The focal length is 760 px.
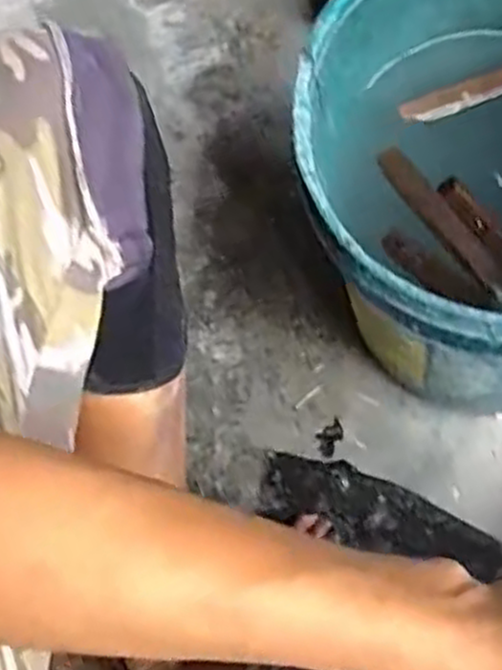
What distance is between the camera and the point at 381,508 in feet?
1.57

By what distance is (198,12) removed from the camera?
0.91 metres

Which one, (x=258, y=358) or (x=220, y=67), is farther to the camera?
(x=220, y=67)

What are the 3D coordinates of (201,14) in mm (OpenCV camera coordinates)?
(-57, -379, 902)

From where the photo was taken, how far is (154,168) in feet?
1.50

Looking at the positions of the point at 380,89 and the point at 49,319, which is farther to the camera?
the point at 380,89

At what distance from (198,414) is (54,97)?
0.41 meters

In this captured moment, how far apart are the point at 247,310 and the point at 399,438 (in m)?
0.20

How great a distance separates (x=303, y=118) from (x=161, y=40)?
0.49m

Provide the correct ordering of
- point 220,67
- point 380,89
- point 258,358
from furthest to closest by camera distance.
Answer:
point 220,67
point 258,358
point 380,89

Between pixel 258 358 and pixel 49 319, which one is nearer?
pixel 49 319

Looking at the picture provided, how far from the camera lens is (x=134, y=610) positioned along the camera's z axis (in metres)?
0.29

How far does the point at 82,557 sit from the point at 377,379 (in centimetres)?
48.2

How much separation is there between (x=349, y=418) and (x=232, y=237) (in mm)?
222

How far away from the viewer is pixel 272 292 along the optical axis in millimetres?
774

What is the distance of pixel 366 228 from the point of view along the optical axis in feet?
1.77

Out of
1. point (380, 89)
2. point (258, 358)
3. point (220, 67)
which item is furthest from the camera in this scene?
point (220, 67)

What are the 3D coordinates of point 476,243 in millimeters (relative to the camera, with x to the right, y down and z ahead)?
(173, -71, 569)

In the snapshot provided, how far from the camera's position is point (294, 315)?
0.76 metres

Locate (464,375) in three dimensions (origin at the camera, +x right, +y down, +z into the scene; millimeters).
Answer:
(162, 30, 566)

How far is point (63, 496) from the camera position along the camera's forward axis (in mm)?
292

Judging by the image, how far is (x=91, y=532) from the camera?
0.29 meters

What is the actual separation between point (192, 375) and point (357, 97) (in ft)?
1.06
